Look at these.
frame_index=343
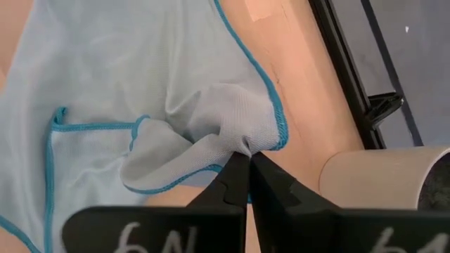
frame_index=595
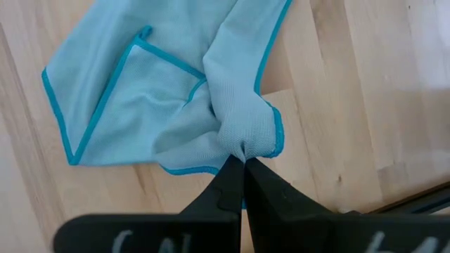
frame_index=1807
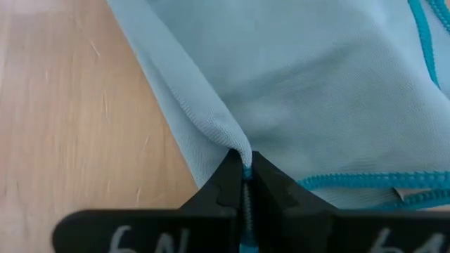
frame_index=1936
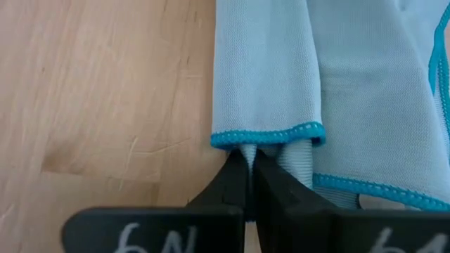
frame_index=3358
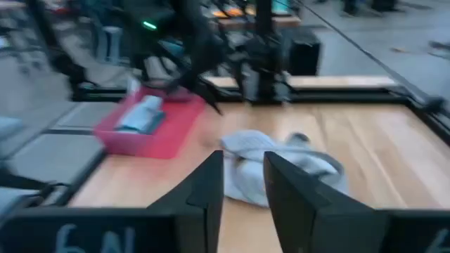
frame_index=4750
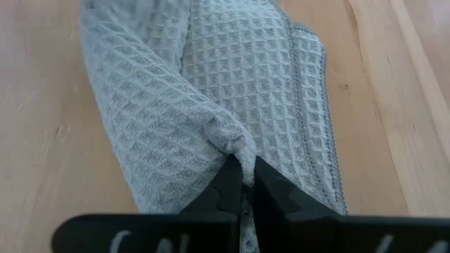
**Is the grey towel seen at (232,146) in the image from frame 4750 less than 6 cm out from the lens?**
nope

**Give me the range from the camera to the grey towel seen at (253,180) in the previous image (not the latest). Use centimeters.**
Somewhere near 38 cm.

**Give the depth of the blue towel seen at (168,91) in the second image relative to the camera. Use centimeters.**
24 cm from the camera.

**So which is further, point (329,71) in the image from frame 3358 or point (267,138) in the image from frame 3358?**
The more distant is point (329,71) in the image from frame 3358.

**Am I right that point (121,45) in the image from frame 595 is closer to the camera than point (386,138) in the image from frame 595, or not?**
yep

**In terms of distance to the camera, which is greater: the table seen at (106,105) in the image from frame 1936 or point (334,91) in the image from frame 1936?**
That would be point (334,91) in the image from frame 1936.

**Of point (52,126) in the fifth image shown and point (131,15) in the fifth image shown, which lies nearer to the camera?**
Going with point (131,15) in the fifth image shown.

